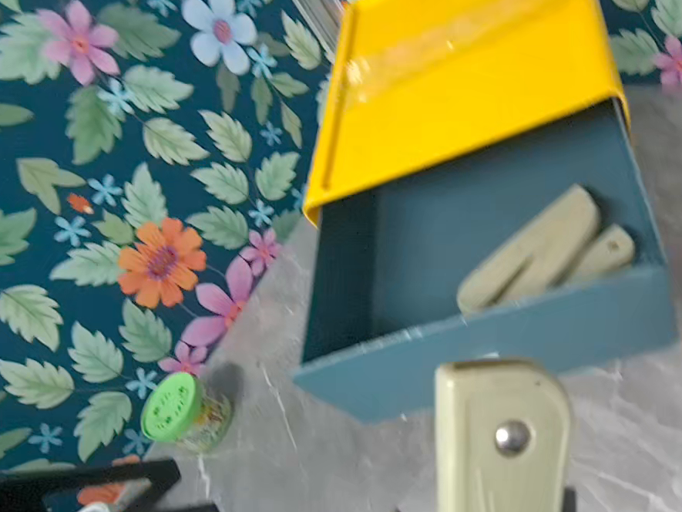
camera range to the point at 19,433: 66.2 cm
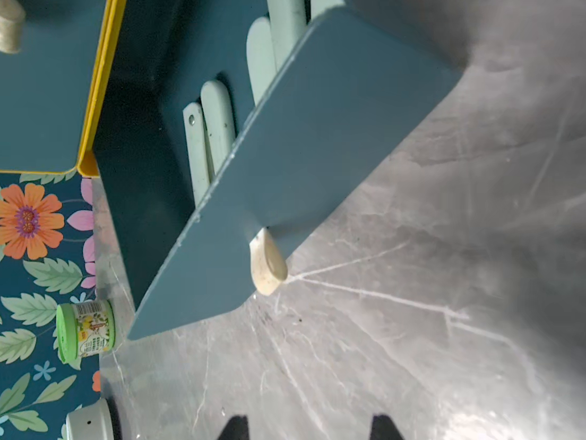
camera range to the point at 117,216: 22.0 cm
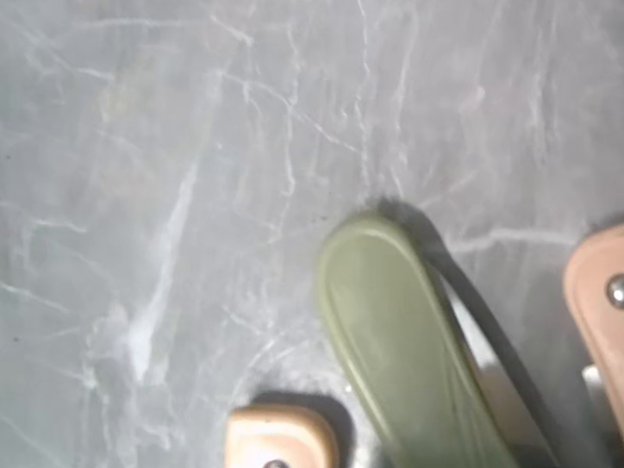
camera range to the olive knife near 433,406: 10.4 cm
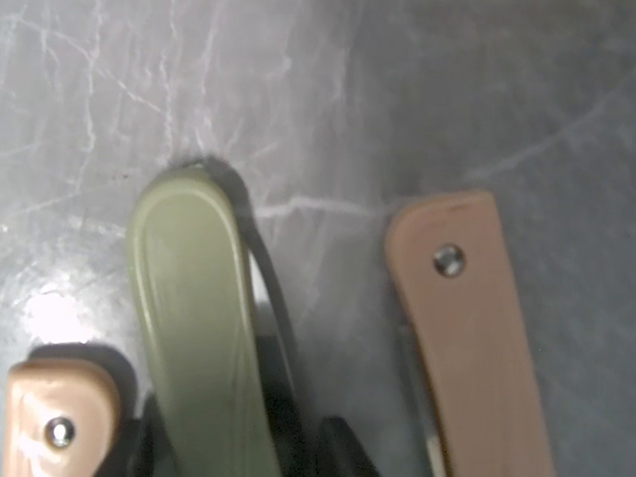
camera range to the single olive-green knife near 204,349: 8.7 cm
